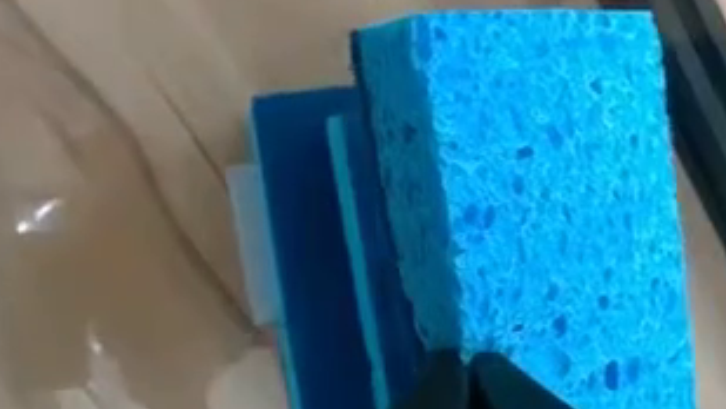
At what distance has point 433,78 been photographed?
0.362 feet

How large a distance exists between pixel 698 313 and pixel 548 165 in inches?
5.58

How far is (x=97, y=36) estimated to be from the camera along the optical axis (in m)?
0.186

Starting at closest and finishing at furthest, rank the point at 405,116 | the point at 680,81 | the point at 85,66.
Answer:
the point at 405,116 → the point at 85,66 → the point at 680,81

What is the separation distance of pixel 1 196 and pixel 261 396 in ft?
0.255

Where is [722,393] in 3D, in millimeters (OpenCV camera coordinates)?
(114, 60, 232)

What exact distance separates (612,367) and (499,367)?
26 millimetres

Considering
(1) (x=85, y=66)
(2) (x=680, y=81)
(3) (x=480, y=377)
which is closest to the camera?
(3) (x=480, y=377)

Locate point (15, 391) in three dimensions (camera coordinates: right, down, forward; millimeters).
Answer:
(-82, 44, 182)

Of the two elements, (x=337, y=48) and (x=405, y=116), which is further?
(x=337, y=48)

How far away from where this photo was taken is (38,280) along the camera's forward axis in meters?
0.183

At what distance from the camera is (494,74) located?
0.114 meters

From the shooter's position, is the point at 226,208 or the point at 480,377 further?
the point at 226,208

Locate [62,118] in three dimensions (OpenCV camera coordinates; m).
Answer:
(-0.069, -0.020, 0.184)

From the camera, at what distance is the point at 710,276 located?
9.02 inches

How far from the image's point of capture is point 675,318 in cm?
11.9

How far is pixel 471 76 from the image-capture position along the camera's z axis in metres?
0.113

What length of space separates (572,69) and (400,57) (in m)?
0.027

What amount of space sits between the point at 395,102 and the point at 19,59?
0.106 m

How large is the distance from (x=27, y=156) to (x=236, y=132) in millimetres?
48

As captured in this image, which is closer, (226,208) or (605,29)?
(605,29)

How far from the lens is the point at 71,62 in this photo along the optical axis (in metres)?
0.185

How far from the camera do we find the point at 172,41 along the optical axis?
0.623 ft
